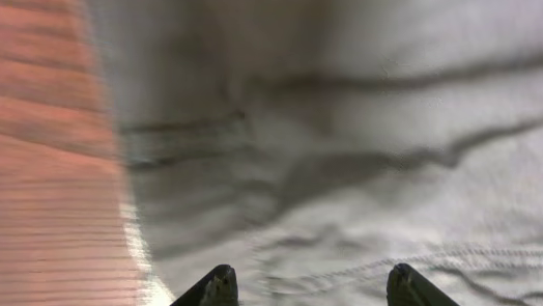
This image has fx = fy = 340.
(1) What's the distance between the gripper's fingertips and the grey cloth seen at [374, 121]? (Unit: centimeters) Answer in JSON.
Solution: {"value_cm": 8.3}
